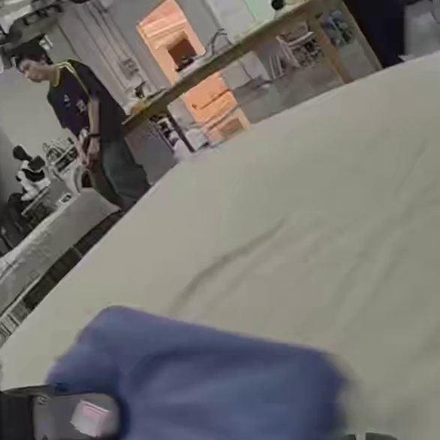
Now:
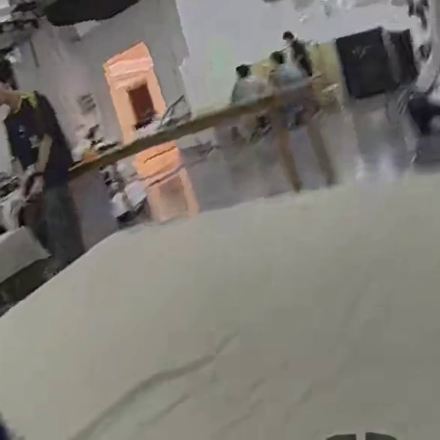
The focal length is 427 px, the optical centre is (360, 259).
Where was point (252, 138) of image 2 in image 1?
[302, 64]
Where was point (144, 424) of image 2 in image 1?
[199, 314]
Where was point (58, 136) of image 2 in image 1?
[104, 96]
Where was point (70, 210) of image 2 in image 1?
[131, 163]
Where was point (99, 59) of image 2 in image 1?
[131, 23]
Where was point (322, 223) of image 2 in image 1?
[376, 99]
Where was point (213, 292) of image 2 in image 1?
[270, 182]
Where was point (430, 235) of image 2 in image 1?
out of view
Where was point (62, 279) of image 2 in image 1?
[125, 220]
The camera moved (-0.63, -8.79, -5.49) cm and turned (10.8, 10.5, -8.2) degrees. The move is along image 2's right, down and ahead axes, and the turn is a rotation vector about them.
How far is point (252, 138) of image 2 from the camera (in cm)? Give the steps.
In image 1: (302, 64)
Lens distortion: too large to triangulate
Depth by eye ≈ 692.8 cm
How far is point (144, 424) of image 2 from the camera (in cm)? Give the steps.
In image 1: (199, 314)
Lens distortion: too large to triangulate
Depth by eye ≈ 43.4 cm
